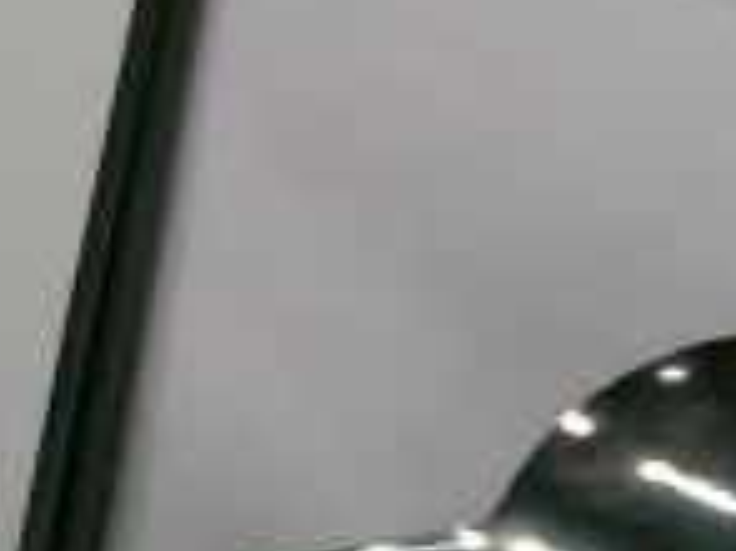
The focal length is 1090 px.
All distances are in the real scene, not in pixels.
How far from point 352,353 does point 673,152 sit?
63 millimetres

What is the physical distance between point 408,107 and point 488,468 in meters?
0.069

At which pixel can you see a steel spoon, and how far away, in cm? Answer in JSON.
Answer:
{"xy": [698, 483], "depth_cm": 13.1}

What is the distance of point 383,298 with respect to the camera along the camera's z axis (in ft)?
0.554

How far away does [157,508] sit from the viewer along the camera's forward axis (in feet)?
0.499

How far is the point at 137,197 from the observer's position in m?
0.178

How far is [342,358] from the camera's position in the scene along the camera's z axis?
163mm

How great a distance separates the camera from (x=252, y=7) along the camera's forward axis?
8.24 inches

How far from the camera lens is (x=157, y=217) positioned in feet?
0.596

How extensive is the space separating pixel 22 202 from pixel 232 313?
46mm

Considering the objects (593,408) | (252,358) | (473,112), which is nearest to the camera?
(593,408)

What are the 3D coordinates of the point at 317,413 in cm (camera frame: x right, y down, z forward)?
(-0.7, 2.0, 15.9)

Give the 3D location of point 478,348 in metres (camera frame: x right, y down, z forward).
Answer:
(0.016, 0.011, 0.162)

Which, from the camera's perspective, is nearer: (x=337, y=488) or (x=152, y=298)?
(x=337, y=488)

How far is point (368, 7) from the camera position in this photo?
20.6cm

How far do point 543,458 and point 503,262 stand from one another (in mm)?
37

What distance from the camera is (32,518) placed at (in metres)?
0.149

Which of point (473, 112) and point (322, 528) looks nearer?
point (322, 528)
